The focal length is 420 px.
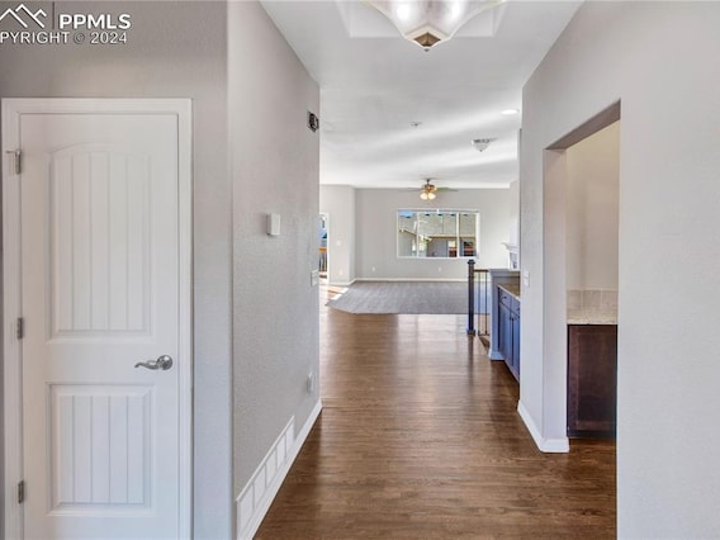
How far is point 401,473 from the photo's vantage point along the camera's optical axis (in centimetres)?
254

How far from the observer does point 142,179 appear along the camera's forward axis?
1.84m

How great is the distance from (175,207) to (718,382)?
78.6 inches

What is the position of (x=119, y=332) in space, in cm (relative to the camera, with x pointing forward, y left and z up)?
(187, 104, -27)

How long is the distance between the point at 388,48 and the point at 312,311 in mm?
1909

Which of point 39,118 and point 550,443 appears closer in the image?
point 39,118

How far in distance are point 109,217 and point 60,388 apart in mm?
787

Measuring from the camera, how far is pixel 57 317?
6.20 ft

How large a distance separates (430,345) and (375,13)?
4.15m

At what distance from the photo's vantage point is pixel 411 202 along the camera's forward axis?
12615 millimetres

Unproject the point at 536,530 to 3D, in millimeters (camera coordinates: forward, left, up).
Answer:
(2013, -868, -1276)

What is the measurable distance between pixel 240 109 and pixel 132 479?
171cm

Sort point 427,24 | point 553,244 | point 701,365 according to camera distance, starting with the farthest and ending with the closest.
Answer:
point 553,244 > point 427,24 > point 701,365

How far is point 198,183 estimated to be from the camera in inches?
71.6

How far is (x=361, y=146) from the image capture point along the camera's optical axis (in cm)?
597

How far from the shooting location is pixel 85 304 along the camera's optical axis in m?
1.88

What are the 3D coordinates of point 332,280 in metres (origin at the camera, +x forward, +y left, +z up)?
(12.11, 0.77, -0.31)

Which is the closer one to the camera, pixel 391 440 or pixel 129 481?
pixel 129 481

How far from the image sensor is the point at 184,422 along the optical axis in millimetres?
1856

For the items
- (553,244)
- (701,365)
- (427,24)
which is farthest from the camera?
(553,244)

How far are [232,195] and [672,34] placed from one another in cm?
170

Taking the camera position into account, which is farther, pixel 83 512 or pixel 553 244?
pixel 553 244

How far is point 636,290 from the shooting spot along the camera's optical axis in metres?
1.54
